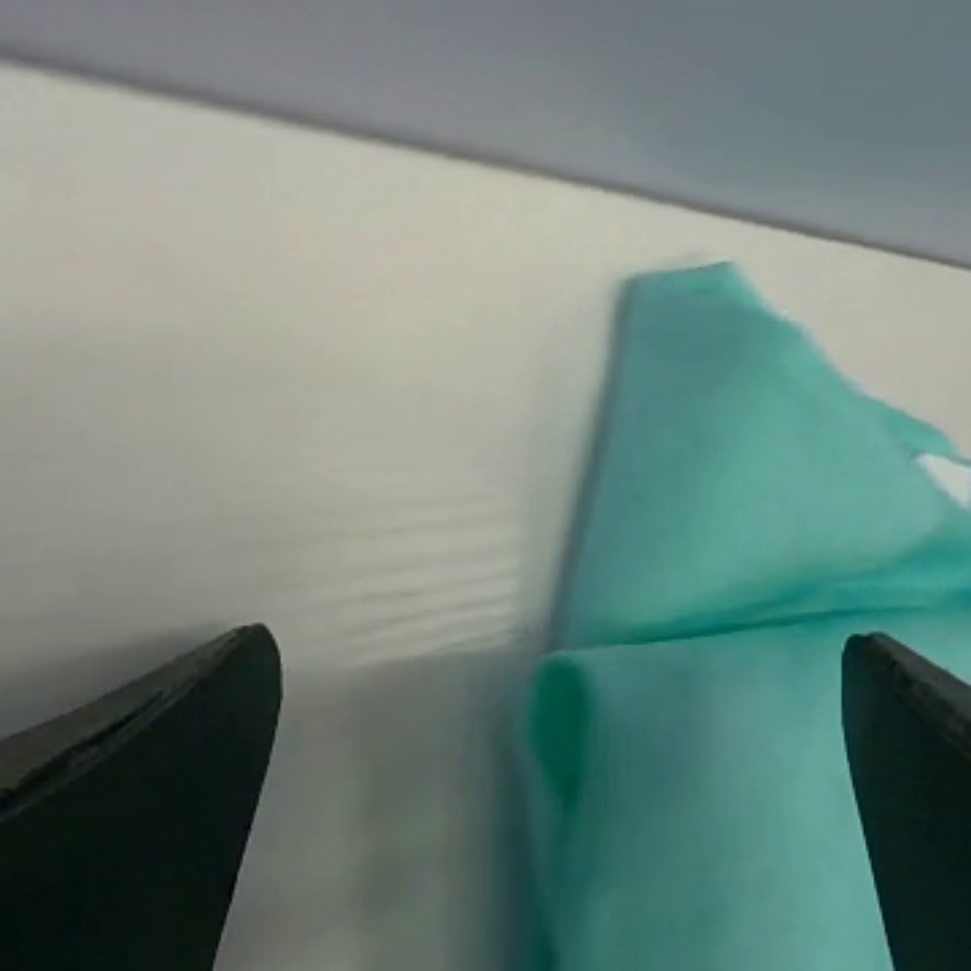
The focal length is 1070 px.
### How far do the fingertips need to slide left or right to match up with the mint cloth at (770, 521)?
right 38 mm

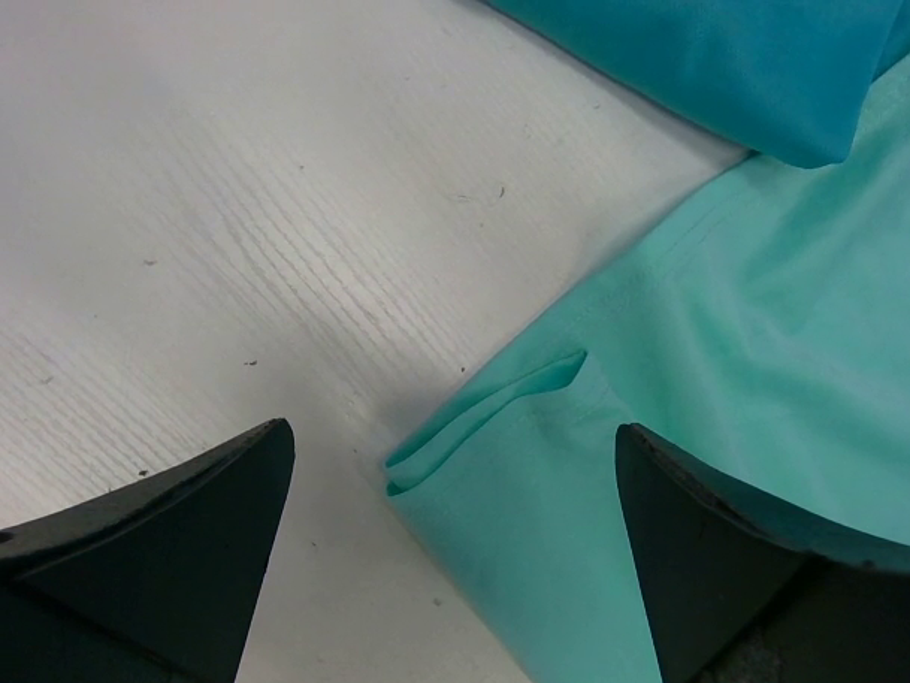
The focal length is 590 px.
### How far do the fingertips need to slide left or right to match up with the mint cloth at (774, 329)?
right 138 mm

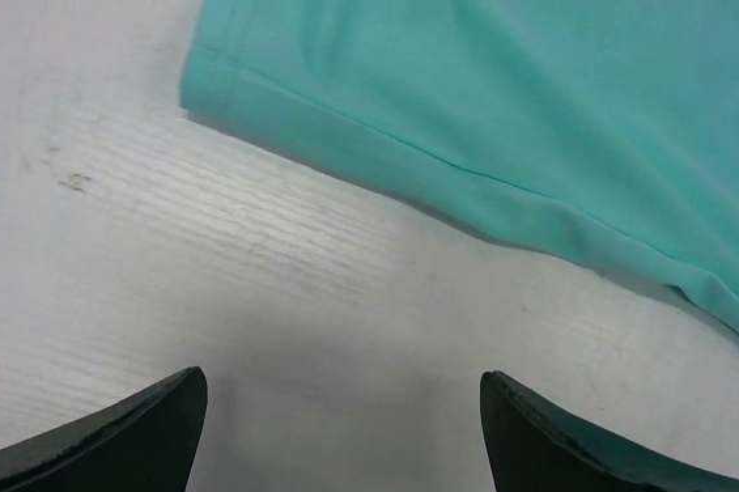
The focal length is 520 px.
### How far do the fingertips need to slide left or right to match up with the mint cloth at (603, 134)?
right 96 mm

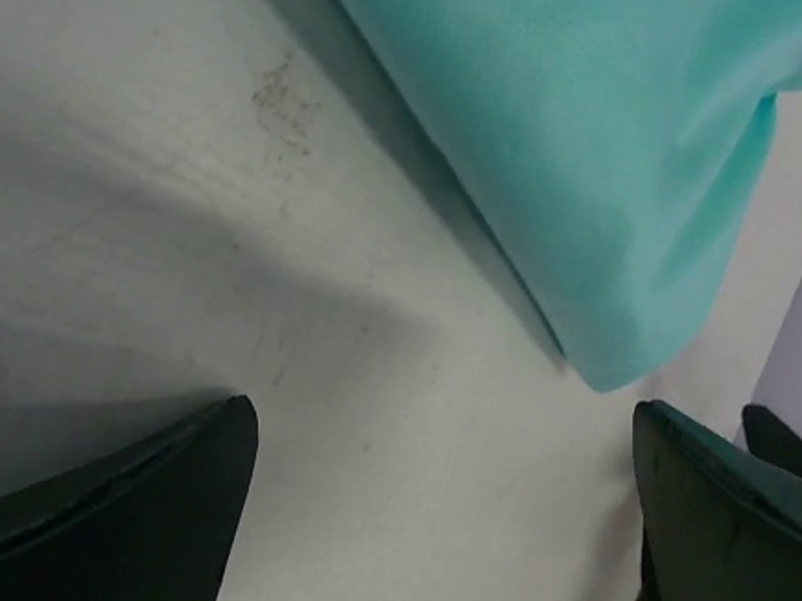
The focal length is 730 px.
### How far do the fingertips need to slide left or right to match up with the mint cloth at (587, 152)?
right 32 mm

